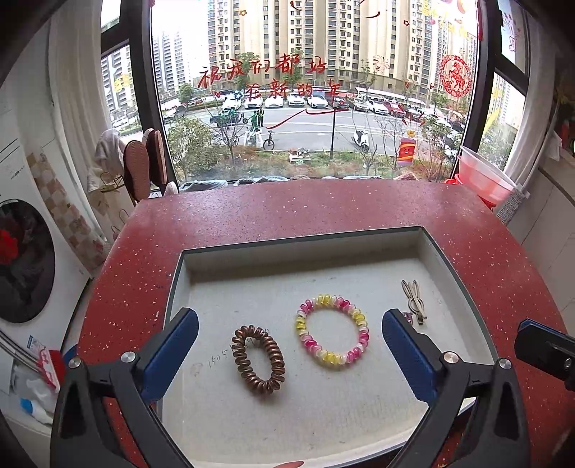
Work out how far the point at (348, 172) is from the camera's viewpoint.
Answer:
By my estimate, the point at (348, 172) is 110.6 cm from the camera.
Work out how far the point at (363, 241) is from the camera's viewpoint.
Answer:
By my estimate, the point at (363, 241) is 24.1 cm from the camera.
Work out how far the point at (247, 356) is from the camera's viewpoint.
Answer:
By my estimate, the point at (247, 356) is 17.3 cm from the camera.
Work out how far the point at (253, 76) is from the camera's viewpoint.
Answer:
By my estimate, the point at (253, 76) is 74.1 cm from the camera.
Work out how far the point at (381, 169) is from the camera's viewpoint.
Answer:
By my estimate, the point at (381, 169) is 108.5 cm from the camera.
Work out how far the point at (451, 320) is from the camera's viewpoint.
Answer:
By my estimate, the point at (451, 320) is 18.7 cm from the camera.
